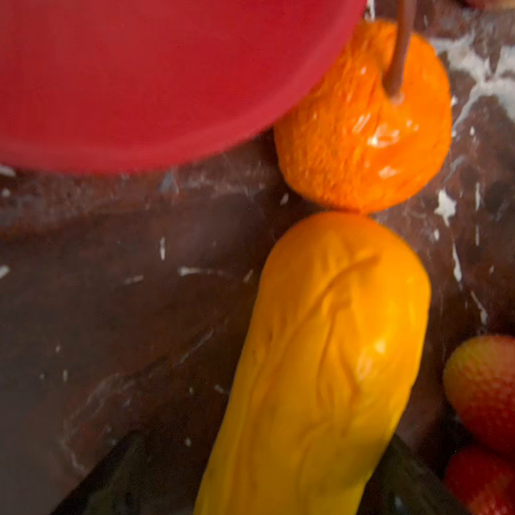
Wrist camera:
Input: On which side of the orange-yellow plastic mango located at (318,367) does the gripper appear in the picture, right or left?
Output: Left
Input: Is the small orange tangerine located at (360,126) to the right or left of the gripper in the image?
Output: Right
Input: Determine whether the small orange tangerine located at (360,126) is down or up from the orange-yellow plastic mango located at (318,367) in the image.
Output: Up
